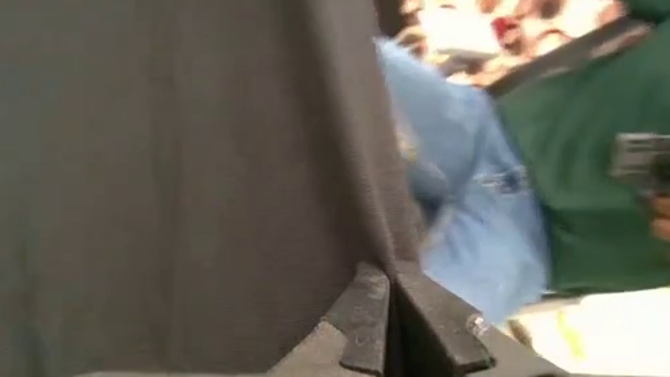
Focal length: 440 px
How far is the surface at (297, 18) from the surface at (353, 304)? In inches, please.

4.7 inches.

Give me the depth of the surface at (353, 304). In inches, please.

3.1 inches.

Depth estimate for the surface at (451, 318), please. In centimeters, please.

7.3 centimeters.

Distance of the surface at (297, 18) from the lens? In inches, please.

6.4 inches.

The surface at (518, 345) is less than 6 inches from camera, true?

Yes.

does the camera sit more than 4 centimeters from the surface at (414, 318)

Yes.

